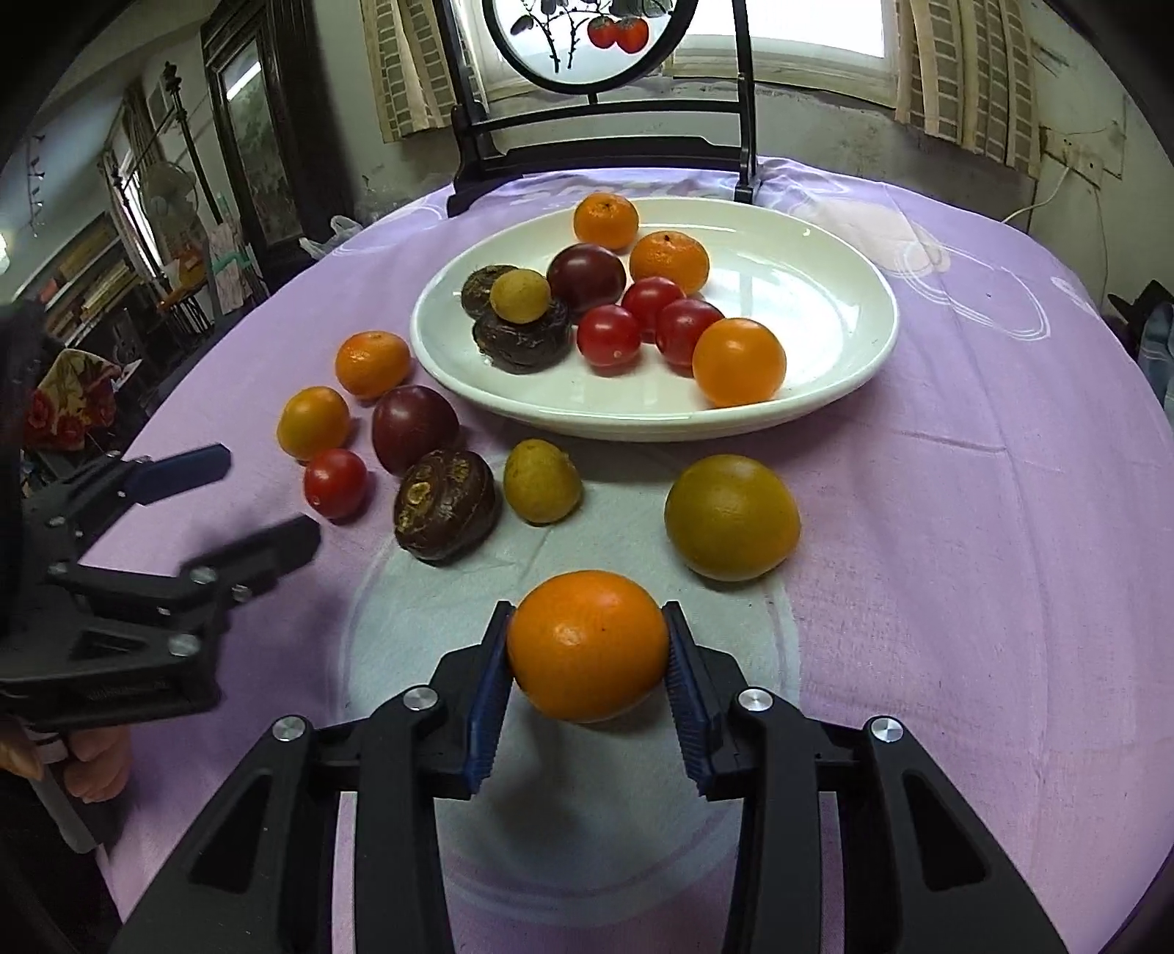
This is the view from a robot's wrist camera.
- Compared to the small orange near (605,216), is the white plate near (784,273) more to the left or to the right in this photo?
= right
- For the smooth orange fruit near (588,634) to end up at the white plate near (784,273), does it shift right or left?
= right
- If the smooth orange fruit near (588,634) stays put, does the white plate near (784,273) need a nudge closer to the camera or farther from the camera to meet it?
= closer
- Looking at the frame, which way is the white plate near (784,273) from the smooth orange fruit near (588,634), up or down?
= up
- width of the smooth orange fruit near (588,634) more than 5 centimetres? True or false?
= false
- Destination is the smooth orange fruit near (588,634). Moving the small orange near (605,216) there: closer to the camera or farther from the camera?
= closer
- Which way does the smooth orange fruit near (588,634) have to go in the picture to reach the small orange near (605,216)? Up or down?
= up
